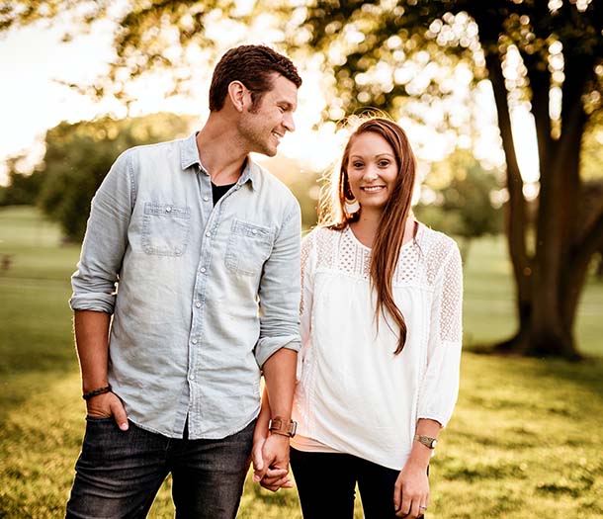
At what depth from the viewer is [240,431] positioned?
8.48ft

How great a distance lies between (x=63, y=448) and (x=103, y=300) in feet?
14.9

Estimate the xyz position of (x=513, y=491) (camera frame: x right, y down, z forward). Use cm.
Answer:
(173, 190, 580)

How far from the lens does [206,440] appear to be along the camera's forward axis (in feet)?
8.23

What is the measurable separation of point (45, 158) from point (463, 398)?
116 feet

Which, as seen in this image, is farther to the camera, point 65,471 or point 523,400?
point 523,400

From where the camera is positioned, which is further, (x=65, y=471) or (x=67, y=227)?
(x=67, y=227)

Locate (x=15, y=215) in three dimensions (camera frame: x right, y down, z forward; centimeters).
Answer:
(-2260, -351, 5609)

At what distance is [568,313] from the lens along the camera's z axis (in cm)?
1353

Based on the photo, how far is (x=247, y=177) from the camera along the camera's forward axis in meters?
2.65

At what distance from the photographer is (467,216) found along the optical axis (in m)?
51.9

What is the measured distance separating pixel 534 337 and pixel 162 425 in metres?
12.0

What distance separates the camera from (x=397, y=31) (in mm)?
9492

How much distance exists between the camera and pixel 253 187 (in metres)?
2.66

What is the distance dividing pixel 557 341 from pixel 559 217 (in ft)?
7.60

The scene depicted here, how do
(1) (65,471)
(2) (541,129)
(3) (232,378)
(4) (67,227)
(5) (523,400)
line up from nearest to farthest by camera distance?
(3) (232,378) < (1) (65,471) < (5) (523,400) < (2) (541,129) < (4) (67,227)

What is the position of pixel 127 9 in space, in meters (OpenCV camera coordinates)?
(-2.32, -3.32, 9.43)

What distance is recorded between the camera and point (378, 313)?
2660 mm

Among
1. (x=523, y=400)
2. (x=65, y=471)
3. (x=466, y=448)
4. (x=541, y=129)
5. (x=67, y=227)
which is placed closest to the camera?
(x=65, y=471)

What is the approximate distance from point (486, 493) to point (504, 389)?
196 inches

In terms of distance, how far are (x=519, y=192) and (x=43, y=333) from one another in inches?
396

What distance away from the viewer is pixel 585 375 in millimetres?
12094

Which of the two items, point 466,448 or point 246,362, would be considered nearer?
point 246,362
